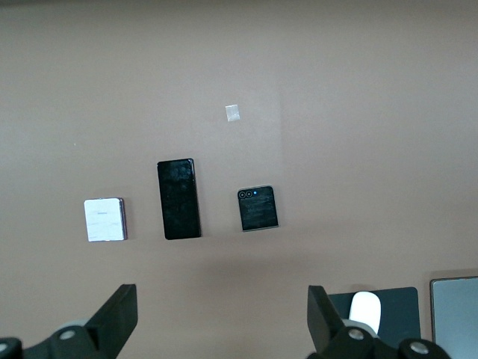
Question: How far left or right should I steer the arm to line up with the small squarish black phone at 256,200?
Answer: Right 0.04 m.

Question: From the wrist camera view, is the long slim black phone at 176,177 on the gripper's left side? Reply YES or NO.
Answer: YES.

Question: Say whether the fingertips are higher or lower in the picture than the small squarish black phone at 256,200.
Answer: Lower.

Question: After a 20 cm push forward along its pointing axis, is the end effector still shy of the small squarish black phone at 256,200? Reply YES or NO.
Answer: YES.

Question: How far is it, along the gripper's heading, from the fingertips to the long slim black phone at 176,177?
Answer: 0.41 m.

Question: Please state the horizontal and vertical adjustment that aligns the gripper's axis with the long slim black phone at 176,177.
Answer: Left 0.12 m and up 0.04 m.

